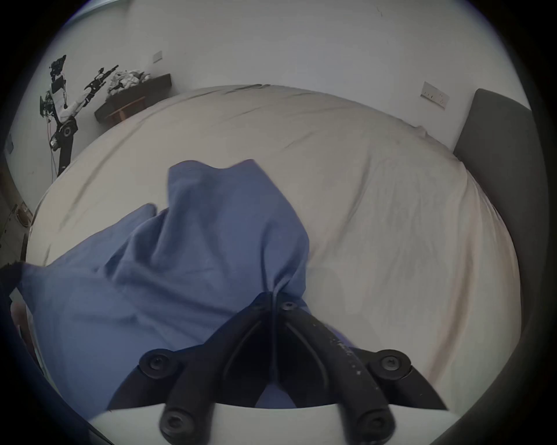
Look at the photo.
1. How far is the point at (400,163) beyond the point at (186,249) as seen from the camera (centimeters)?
12.8 centimeters.
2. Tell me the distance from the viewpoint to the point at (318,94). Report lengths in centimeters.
67.0 centimeters.
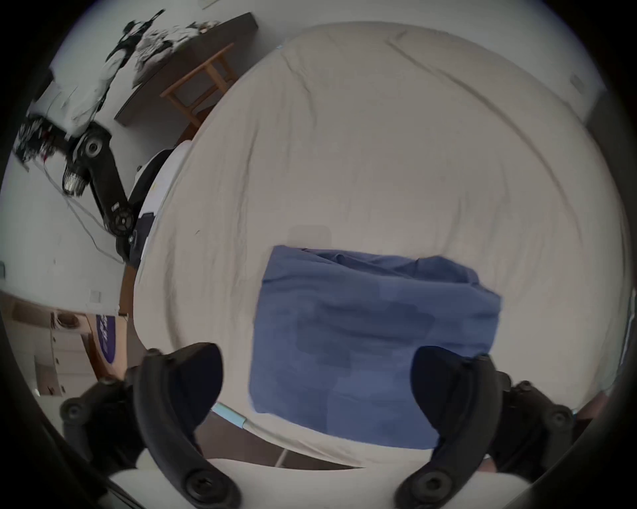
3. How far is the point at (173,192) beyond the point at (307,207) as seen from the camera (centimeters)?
7.6 centimeters.
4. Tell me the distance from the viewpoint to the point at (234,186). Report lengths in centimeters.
24.3 centimeters.
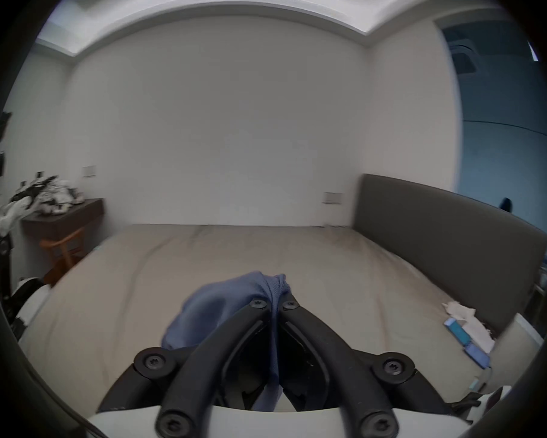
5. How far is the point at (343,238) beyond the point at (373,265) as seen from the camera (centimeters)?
36.5 centimeters.
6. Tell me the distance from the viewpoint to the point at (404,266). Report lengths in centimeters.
82.6 centimeters.
